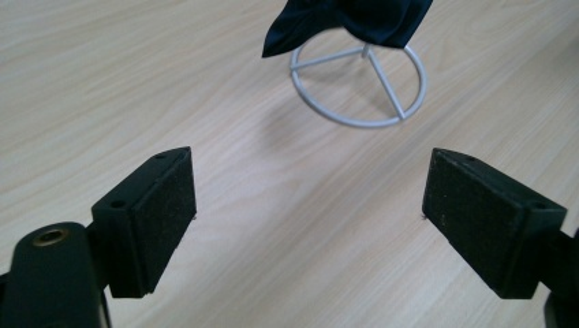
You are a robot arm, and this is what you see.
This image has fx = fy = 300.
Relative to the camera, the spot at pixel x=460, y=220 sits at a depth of 8.6cm.
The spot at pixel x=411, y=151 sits 26.4cm from the camera.
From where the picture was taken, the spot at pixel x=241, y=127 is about 26.1cm away.
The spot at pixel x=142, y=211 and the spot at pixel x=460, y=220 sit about 8.7cm from each other.
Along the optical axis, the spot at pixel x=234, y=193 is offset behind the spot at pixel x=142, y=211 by 16.4cm.
